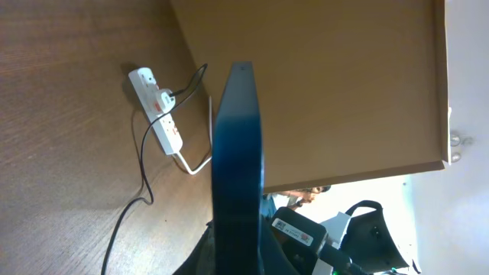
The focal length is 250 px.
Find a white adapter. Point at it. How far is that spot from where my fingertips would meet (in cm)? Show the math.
Where the fingertips would meet: at (242, 225), depth ≈ 9.5 cm
White adapter: at (157, 100), depth ≈ 53.3 cm
Ahead = object depth − fingertip depth = 53.3 − 9.5 = 43.8 cm
Right of the fingertips ≈ -18.9 cm
Down from the fingertips ≈ -11.5 cm
Straight-line distance = √(ahead² + right² + down²) = √(43.8² + (-18.9)² + (-11.5)²) = 49.1 cm
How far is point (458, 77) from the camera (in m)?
2.206
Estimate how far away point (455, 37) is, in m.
2.124
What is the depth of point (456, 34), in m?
2.118
